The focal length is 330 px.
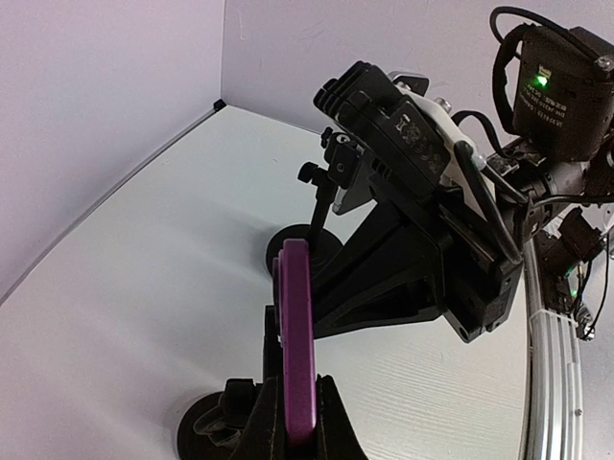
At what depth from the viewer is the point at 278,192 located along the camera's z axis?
21.32 inches

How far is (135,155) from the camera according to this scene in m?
0.554

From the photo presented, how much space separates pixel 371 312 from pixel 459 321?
4.9 cm

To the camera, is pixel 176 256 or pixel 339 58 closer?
pixel 176 256

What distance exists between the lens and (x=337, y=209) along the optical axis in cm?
32.0

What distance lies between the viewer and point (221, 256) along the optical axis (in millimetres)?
438

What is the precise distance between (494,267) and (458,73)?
538 mm

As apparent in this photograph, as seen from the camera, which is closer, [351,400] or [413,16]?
[351,400]

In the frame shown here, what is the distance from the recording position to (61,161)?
1.283 feet

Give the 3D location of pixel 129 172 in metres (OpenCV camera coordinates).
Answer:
(-0.313, -0.097, 0.550)

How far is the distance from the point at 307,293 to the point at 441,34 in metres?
0.591

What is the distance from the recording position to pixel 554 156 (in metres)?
0.133

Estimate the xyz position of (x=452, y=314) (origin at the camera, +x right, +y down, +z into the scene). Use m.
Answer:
(0.083, 0.049, 0.158)

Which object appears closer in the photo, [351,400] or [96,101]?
[351,400]

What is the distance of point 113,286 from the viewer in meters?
0.378

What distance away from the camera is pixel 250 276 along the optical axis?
42.3cm

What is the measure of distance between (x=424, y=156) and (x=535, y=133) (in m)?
0.087

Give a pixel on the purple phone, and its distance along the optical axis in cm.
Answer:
(294, 326), 8.3 cm
